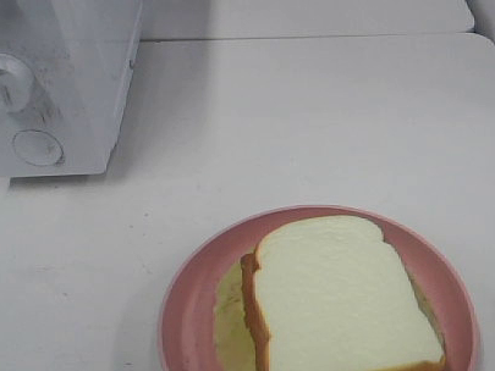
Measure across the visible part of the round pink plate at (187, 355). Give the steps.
Real size ≈ 20.4 cm
Opposite edges: (161, 338), (479, 338)
Apparent size = 479 - 161 = 318 px
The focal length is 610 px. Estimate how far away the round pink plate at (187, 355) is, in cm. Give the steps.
Distance = focal length × real size / apparent size = 610 × 20.4 / 318 = 39.1 cm
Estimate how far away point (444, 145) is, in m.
0.567
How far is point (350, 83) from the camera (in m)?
0.632
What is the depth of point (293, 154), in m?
0.555
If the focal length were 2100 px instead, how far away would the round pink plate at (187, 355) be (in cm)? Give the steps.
Distance = focal length × real size / apparent size = 2100 × 20.4 / 318 = 134.7 cm
